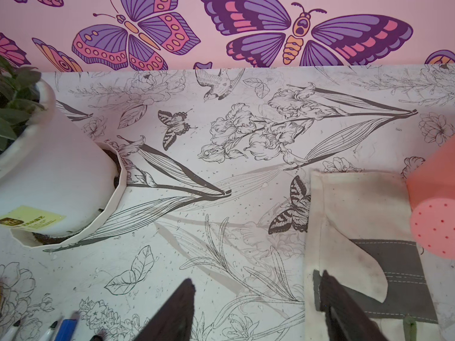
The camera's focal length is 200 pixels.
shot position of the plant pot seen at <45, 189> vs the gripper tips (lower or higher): Higher.
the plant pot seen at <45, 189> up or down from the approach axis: Down.
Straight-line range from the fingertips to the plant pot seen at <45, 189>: 27 cm.
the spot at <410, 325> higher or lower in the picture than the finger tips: Lower.
